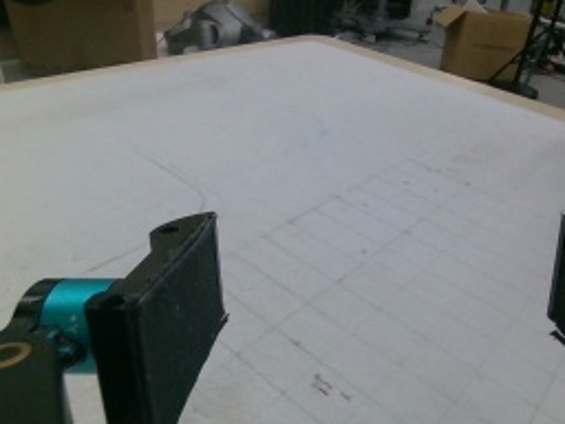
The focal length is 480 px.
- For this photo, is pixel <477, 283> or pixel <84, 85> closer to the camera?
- Pixel <477, 283>.
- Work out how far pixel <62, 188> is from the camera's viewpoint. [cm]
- 27 cm.
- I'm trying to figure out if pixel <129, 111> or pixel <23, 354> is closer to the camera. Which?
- Pixel <23, 354>.
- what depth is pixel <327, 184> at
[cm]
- 29 cm.
